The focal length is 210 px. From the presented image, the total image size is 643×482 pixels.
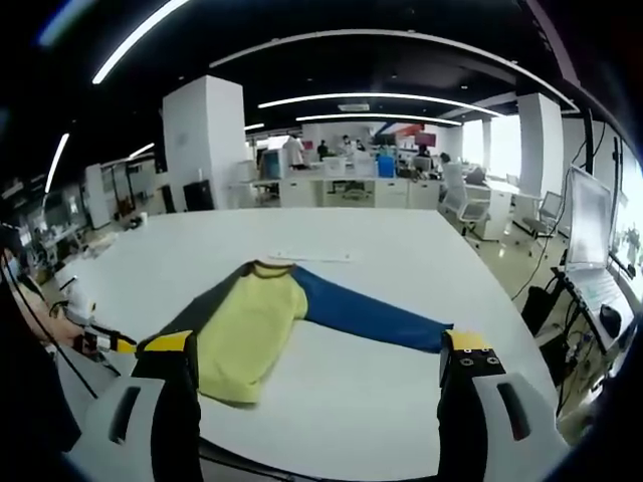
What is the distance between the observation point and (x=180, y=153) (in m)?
2.57

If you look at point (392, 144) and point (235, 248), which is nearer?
point (235, 248)

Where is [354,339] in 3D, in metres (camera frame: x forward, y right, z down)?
(0.376, 0.071, 0.189)

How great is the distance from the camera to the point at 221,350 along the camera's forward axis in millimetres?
342

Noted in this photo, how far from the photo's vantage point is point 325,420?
229 millimetres

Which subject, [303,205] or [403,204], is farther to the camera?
[303,205]

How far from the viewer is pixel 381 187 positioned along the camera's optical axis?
2307 millimetres

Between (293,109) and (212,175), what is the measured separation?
450.4 centimetres

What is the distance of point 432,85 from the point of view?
3.28 meters

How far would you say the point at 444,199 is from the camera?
2.14 m

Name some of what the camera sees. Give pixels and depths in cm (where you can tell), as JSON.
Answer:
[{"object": "laptop", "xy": [591, 241]}, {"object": "blue sleeve", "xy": [367, 314], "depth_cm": 42.9}, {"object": "thin pale strip", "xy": [310, 256], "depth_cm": 70.4}]

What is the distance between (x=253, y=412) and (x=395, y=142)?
6.66 m

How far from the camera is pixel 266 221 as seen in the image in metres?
1.07

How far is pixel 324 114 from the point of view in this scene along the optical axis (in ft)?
19.89

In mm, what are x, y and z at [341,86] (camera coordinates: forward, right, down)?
(3970, 548, -3612)

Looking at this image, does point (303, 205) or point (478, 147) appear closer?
point (303, 205)

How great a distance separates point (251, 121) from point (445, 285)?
7321mm

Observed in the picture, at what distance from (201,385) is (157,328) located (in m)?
0.24
